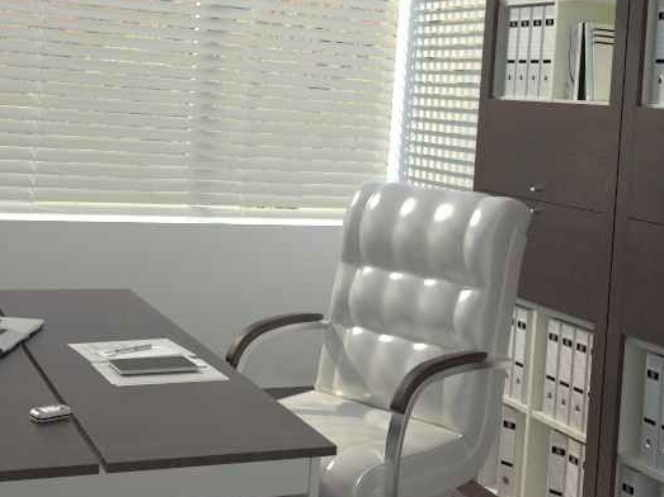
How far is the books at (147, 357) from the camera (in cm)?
296.6
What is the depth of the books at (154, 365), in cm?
287.9
